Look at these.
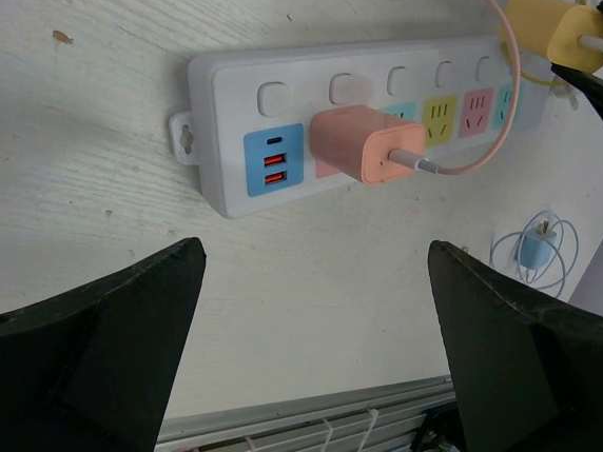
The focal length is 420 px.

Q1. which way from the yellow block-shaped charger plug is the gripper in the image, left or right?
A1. Left

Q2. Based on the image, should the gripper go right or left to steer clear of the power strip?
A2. Right

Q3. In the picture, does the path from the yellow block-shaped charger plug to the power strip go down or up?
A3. Down

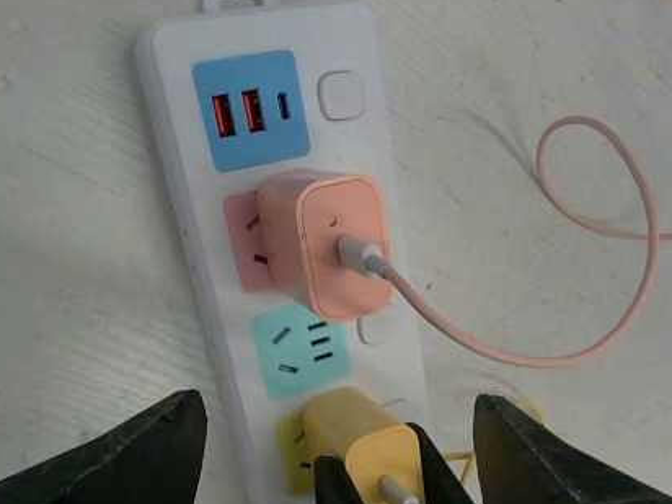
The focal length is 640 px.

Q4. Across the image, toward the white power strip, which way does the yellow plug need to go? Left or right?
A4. Left

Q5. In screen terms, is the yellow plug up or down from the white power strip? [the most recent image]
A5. Down

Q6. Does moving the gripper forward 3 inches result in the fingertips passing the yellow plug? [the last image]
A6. Yep

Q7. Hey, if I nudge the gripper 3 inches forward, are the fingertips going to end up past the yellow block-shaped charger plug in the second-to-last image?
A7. Nope

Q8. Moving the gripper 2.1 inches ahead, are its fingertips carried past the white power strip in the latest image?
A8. Nope

